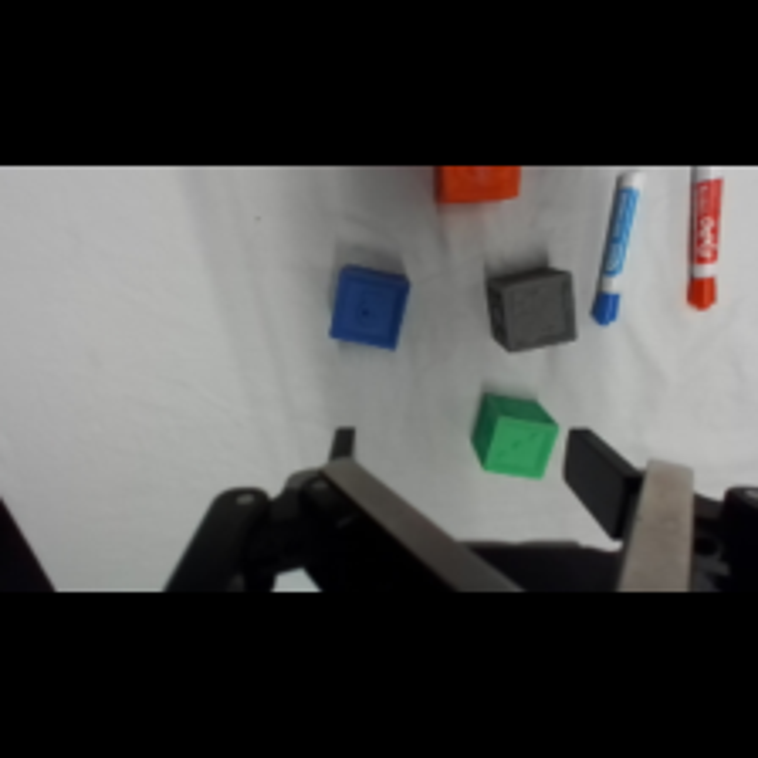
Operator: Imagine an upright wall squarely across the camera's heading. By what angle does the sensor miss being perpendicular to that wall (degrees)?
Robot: 18°
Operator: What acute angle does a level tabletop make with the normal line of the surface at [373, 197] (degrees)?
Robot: 90°
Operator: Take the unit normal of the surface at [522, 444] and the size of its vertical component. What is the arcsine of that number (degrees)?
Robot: 88°
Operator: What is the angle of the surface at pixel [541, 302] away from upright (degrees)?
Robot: 88°
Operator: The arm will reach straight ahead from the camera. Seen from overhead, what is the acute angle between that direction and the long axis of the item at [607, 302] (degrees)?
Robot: 1°
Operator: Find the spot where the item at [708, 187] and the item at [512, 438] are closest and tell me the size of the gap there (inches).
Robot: 6 inches
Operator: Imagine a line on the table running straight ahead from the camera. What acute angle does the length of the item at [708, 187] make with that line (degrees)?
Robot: 11°
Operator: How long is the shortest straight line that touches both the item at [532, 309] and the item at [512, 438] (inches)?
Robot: 2 inches
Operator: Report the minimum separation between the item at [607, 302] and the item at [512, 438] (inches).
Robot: 4 inches
